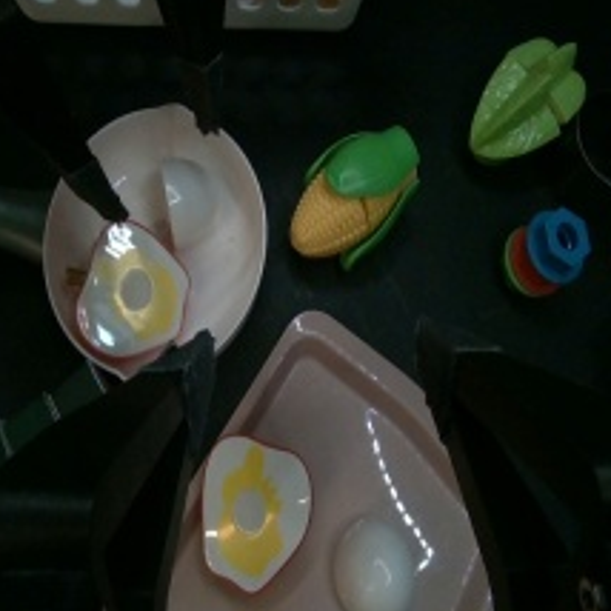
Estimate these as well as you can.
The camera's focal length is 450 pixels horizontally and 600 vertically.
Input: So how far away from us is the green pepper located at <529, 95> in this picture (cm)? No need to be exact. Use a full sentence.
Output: From the viewpoint of this photo, the green pepper located at <529, 95> is 30 cm away.
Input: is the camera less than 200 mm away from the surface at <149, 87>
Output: No
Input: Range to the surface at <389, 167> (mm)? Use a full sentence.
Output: The camera sees the surface at <389, 167> at a depth of 281 mm.
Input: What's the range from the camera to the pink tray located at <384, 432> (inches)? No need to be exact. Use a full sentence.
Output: Seen from the camera, the pink tray located at <384, 432> lies at a depth of 11 in.
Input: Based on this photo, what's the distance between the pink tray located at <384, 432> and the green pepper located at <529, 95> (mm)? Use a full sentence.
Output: The segment joining the pink tray located at <384, 432> and the green pepper located at <529, 95> has a length of 193 mm.
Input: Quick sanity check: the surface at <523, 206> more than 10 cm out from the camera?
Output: Yes
